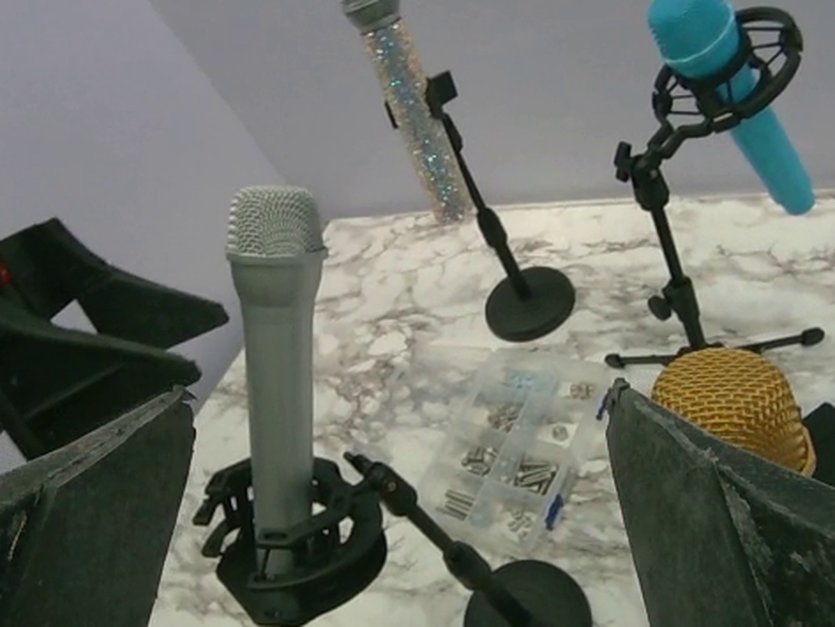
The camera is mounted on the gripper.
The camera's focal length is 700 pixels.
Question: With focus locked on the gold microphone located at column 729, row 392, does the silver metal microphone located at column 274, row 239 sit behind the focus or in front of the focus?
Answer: behind the focus

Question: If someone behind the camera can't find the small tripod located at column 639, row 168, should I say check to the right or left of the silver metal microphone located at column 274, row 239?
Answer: right

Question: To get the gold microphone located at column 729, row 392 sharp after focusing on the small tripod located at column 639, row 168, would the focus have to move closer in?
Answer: yes

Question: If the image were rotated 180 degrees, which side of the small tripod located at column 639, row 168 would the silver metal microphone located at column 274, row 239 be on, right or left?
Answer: right

